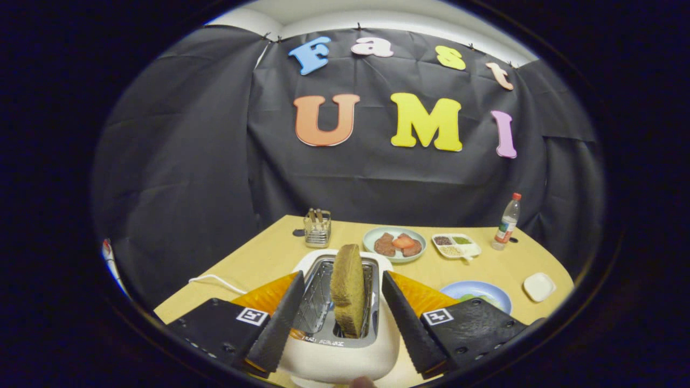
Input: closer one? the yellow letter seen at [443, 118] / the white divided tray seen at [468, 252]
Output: the white divided tray
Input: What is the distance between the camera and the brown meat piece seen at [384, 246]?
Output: 20.0 inches
